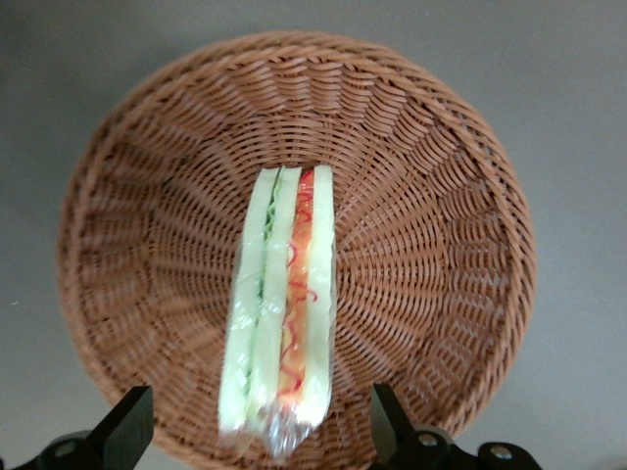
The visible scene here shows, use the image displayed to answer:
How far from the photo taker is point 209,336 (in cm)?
28.0

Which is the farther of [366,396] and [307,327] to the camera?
[366,396]

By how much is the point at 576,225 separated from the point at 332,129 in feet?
0.638

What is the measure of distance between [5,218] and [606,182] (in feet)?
1.444

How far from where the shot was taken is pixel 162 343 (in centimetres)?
27.7

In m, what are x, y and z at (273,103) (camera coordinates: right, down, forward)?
(-0.027, -0.086, 0.240)

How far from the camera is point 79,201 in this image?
223 mm

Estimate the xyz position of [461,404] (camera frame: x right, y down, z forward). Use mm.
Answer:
(94, 106, 243)

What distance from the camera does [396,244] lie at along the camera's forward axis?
26.2 centimetres

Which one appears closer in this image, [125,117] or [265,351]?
[265,351]

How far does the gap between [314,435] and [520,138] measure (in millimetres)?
261

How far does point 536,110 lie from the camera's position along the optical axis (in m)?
0.264

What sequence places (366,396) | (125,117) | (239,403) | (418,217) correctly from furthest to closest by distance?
(366,396), (418,217), (125,117), (239,403)

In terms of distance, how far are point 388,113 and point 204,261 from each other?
159 millimetres

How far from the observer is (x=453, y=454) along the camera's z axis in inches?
3.90

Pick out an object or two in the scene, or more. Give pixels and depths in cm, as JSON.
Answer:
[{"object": "sandwich", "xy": [283, 305], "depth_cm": 18.4}]

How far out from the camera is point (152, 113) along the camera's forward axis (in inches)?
8.57

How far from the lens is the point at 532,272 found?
224 mm
